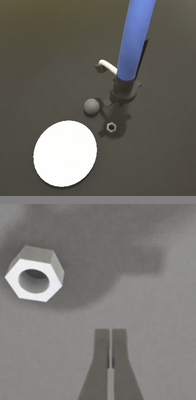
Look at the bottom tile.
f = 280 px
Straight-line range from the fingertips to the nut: 10.1 cm.
